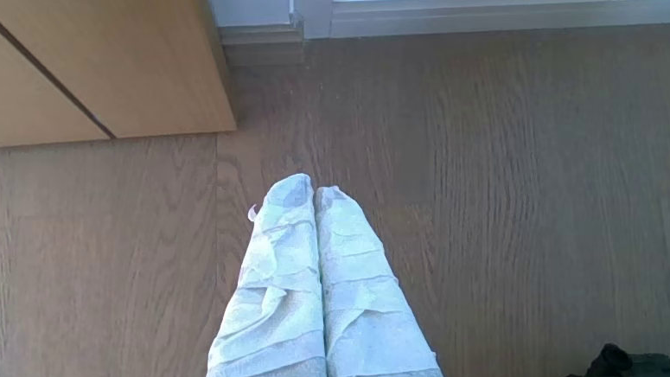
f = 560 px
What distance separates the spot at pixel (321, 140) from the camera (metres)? Approximately 0.730 metres.
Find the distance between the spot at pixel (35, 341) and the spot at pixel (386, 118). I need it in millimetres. They're about 516 millimetres apart.
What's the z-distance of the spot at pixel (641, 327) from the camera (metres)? About 0.707 metres from the camera.
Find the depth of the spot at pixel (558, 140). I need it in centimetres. About 75.3 centimetres from the camera.
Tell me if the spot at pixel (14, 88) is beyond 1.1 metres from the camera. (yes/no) No
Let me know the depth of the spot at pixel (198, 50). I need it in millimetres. It's about 496 millimetres away.
